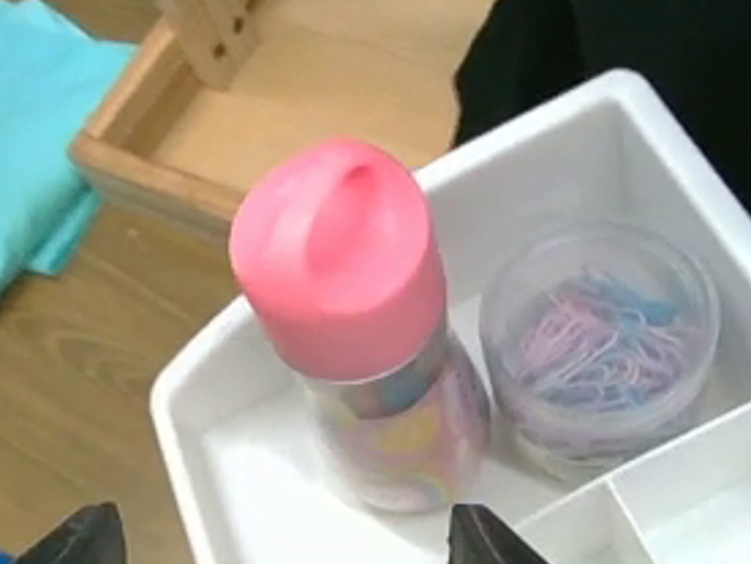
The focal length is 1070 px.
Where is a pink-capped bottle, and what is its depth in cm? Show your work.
Position in the image: (333, 249)
Endpoints: (296, 368), (444, 293)
Size in the image = √((444 − 296)² + (368 − 293)²) = 166 px
Physical size ≈ 3.5 cm
Depth = focal length × physical size / size in the image = 1070 × 3.5 / 166 = 22.6 cm
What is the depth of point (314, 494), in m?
0.328
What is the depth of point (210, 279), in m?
0.624
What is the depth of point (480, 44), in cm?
55.6
